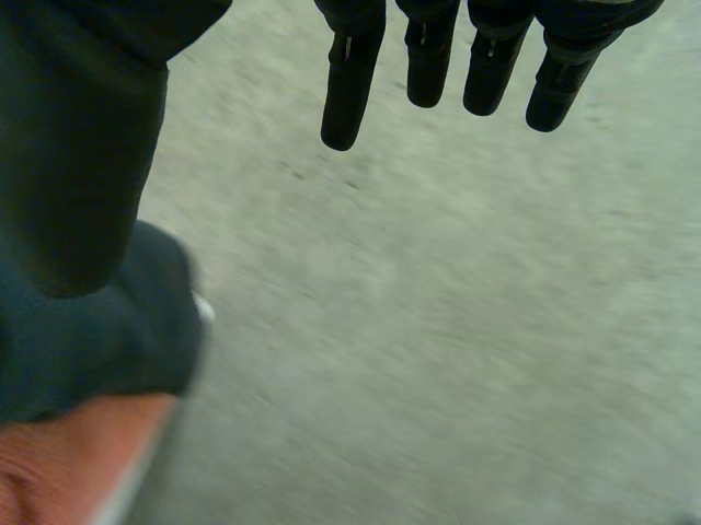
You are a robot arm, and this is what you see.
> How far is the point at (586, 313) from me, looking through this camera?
roughly 681 mm
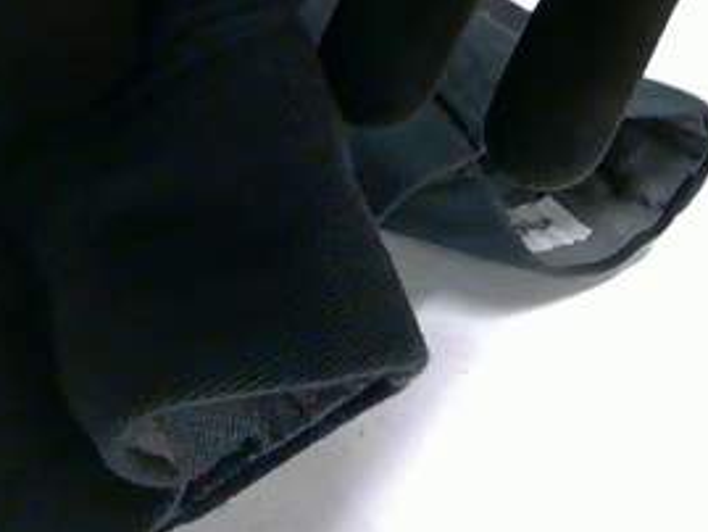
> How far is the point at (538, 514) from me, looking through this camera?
roughly 231 mm
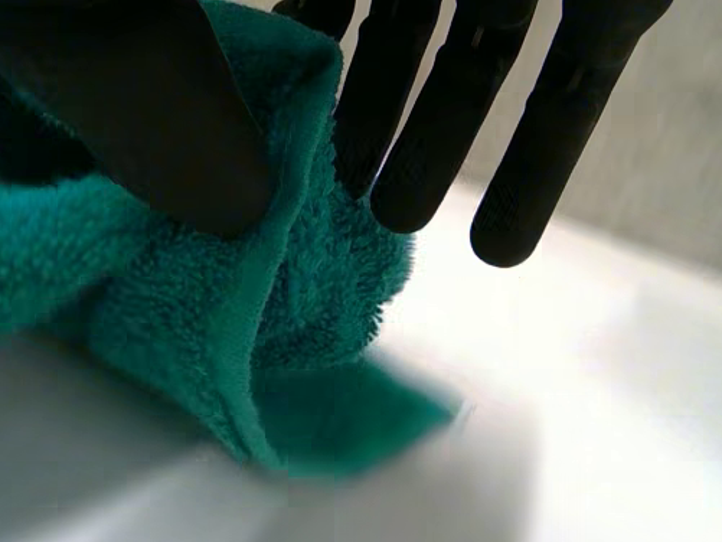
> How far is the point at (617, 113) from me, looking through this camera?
roughly 579 mm
